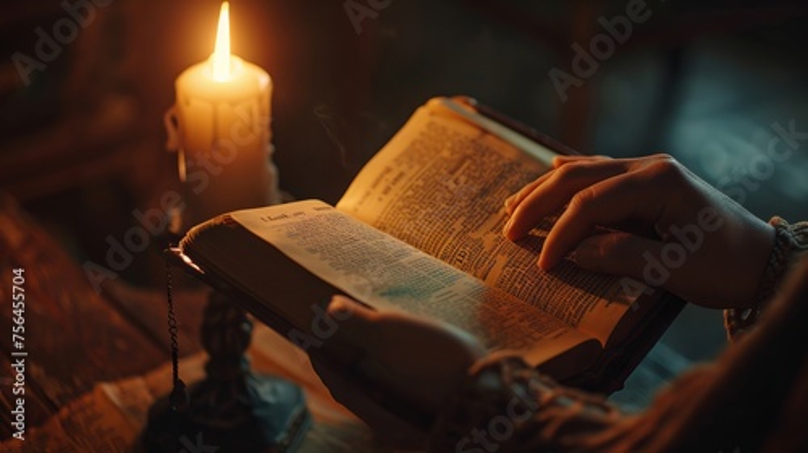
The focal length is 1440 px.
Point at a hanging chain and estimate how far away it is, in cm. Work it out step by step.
Location: (175, 348)
Opposite edges: (167, 261), (180, 410)
Span in the image = sqrt((180 - 167)**2 + (410 - 261)**2) = 150 px
True span ~ 7.3 cm
Distance from the camera = focal length * true span / span in the image = 1440 * 7.3 / 150 = 70.1 cm
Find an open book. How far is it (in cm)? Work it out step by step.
Location: (435, 253)
Opposite edges: (193, 228), (677, 301)
Span in the image = sqrt((677 - 193)**2 + (301 - 228)**2) = 489 px
True span ~ 23.2 cm
Distance from the camera = focal length * true span / span in the image = 1440 * 23.2 / 489 = 68.3 cm
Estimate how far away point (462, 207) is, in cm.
74.1
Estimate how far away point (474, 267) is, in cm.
70.9
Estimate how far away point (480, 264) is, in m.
0.71
